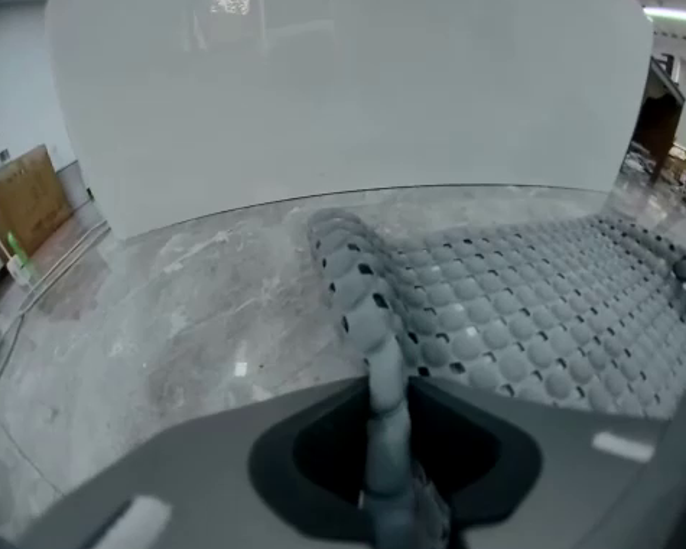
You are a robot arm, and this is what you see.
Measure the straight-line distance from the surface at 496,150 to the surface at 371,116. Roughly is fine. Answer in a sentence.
Going straight from the surface at 496,150 to the surface at 371,116 covers 10 inches.

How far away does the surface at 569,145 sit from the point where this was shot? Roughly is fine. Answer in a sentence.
The camera is separated from the surface at 569,145 by 11 inches.

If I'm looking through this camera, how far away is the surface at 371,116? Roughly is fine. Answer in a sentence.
In this image, the depth of the surface at 371,116 is roughly 12 inches.

